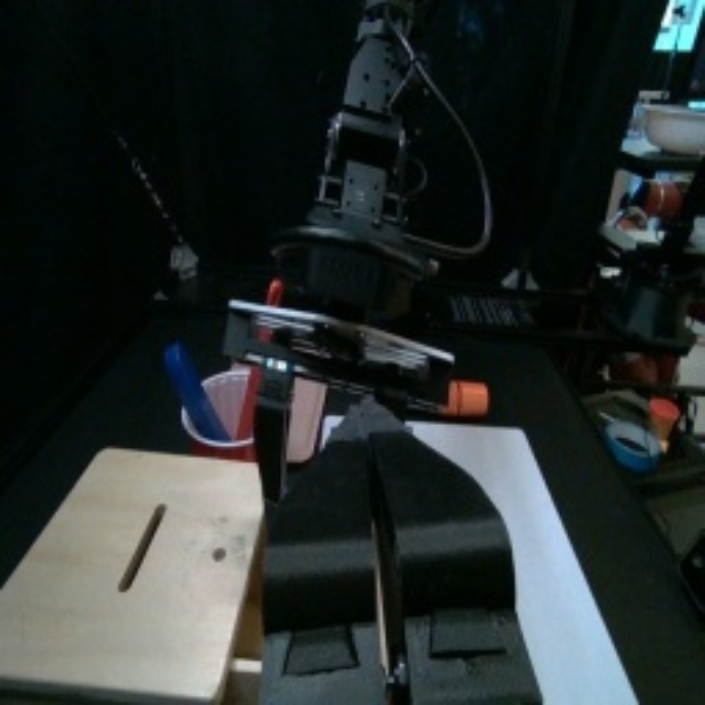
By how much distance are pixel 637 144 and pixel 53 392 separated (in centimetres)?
138.6

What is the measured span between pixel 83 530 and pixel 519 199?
90.7cm

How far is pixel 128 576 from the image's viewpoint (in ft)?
0.873

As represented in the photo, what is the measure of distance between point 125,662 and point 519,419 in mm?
501

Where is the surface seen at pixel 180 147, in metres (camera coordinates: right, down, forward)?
(-0.369, -0.328, 0.892)

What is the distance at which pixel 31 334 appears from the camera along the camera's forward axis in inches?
21.68

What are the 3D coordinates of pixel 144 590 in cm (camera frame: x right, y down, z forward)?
(-12.8, 10.8, 25.6)

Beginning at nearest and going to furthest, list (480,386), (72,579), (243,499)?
(72,579), (243,499), (480,386)

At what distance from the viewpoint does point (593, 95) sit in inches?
32.33

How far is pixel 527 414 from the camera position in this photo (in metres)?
0.590

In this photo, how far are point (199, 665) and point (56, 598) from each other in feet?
0.331

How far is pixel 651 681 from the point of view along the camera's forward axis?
32.6 cm

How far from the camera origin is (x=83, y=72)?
2.047 feet

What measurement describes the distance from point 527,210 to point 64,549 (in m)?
0.904

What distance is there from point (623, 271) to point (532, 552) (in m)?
0.603

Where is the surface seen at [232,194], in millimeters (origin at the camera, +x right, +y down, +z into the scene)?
(-273, -269, 949)

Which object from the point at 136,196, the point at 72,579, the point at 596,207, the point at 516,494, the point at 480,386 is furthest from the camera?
the point at 596,207

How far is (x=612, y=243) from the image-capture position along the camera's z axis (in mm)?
1029

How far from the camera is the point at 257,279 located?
36.98 inches

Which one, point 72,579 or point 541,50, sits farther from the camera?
point 541,50

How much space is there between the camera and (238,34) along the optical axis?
84.3 cm

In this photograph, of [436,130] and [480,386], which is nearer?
[480,386]

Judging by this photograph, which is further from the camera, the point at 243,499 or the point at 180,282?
the point at 180,282
